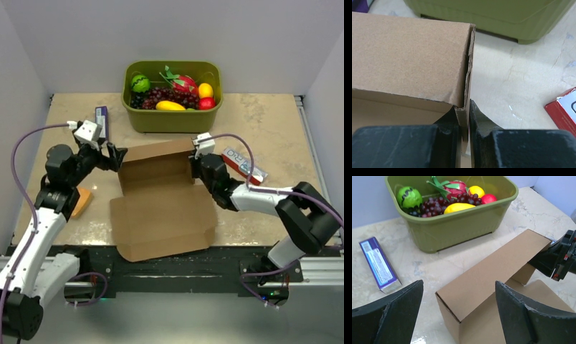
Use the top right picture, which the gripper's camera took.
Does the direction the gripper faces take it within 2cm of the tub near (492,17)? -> No
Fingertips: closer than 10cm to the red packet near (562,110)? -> No
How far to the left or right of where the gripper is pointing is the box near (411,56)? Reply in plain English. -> 3.0cm to the left, approximately.
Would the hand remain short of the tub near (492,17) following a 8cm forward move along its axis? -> Yes
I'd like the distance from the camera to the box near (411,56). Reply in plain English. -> Approximately 7.7cm.
